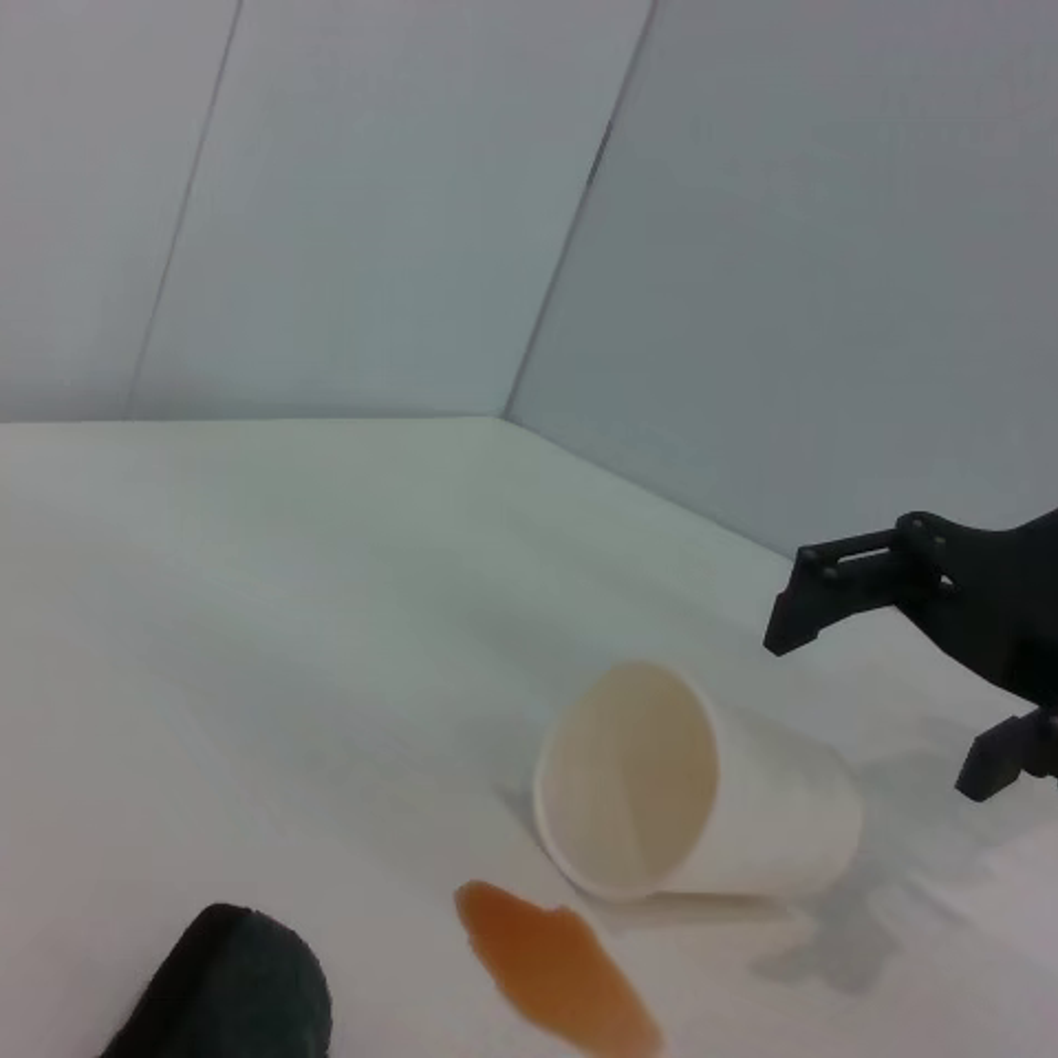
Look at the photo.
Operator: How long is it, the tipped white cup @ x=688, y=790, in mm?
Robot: The longest side of the tipped white cup @ x=688, y=790 is approximately 105 millimetres.
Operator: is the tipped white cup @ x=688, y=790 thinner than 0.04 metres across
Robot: nope
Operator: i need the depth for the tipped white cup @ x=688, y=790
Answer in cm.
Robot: Measured from the camera, the tipped white cup @ x=688, y=790 is 39.9 centimetres away.
